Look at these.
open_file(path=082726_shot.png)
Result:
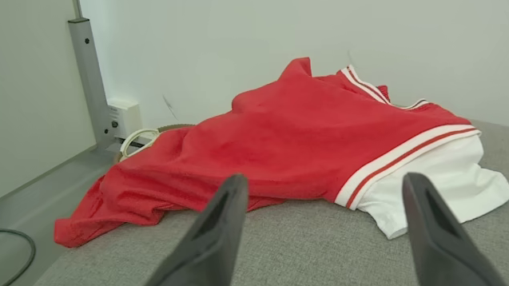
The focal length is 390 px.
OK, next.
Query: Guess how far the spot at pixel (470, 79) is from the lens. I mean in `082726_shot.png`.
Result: 59.7 centimeters
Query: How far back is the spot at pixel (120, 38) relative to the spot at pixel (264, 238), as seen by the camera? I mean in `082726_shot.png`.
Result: 65.2 centimeters
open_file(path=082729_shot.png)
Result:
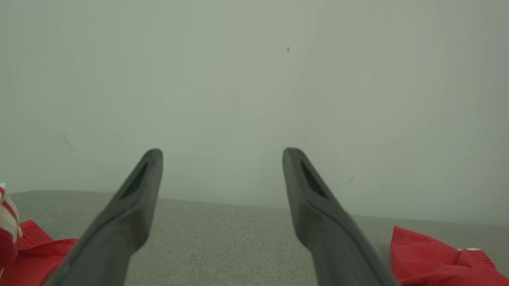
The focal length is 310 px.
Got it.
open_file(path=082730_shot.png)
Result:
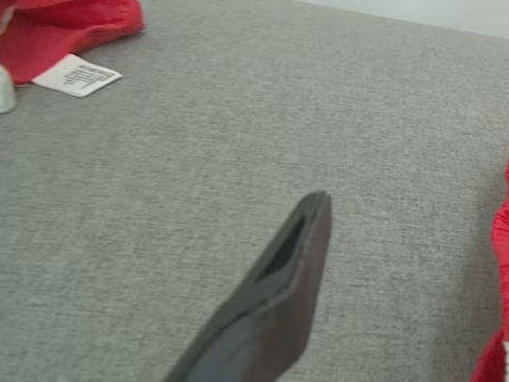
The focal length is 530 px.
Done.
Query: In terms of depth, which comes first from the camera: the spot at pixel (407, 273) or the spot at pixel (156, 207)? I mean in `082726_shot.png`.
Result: The spot at pixel (407, 273)
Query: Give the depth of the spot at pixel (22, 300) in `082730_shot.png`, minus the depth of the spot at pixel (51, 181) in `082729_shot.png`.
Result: -33.4 centimeters
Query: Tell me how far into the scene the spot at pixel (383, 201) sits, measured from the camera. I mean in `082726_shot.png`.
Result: 28.3 centimeters
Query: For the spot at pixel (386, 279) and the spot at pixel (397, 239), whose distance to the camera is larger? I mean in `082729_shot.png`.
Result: The spot at pixel (397, 239)
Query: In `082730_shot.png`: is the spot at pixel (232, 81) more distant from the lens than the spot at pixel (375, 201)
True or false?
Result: True
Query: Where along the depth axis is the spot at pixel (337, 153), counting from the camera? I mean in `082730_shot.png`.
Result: 24.7 centimeters
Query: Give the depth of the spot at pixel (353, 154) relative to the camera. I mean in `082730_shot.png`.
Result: 24.7 centimeters
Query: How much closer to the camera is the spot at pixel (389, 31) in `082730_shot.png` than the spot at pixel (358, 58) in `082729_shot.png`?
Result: 18.1 centimeters
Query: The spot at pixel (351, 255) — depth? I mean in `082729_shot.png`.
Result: 7.0 centimeters
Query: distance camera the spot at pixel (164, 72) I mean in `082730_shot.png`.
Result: 30.3 centimeters
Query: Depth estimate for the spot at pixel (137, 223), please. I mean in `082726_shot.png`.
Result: 33.0 centimeters
